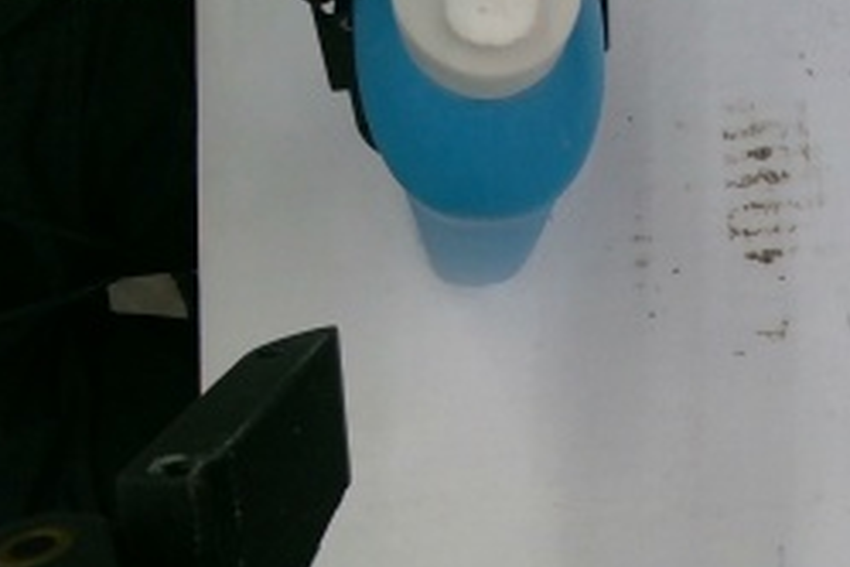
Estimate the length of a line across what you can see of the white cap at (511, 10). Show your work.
Actual size ≈ 3.1 cm
Endpoints: (397, 10), (575, 10)
Apparent size = 575 - 397 = 178 px
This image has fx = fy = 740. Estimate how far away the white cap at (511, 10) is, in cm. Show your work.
Depth = focal length · actual size / apparent size = 740 · 3.1 / 178 = 12.9 cm
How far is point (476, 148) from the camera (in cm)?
14.8
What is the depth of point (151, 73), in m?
0.414
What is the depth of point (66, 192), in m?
0.406
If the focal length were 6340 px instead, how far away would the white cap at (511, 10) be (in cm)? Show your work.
Depth = focal length · actual size / apparent size = 6340 · 3.1 / 178 = 110.4 cm
